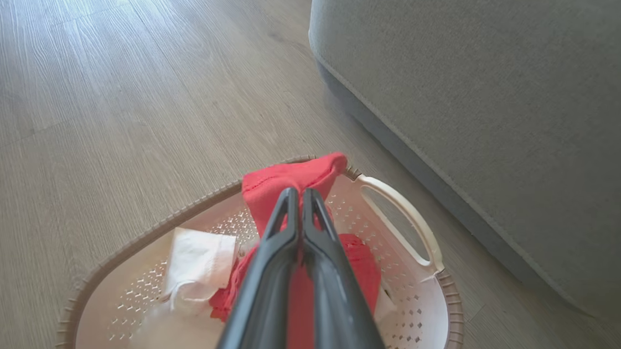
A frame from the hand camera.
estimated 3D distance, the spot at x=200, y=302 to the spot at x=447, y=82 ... 32.3 cm.
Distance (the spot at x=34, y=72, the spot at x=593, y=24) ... 82.6 cm.
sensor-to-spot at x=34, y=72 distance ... 50.0 cm.
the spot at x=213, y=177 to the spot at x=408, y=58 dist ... 32.7 cm.
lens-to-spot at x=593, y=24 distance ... 17.9 cm.
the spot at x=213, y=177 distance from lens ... 43.2 cm.
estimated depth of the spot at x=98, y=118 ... 46.4 cm.
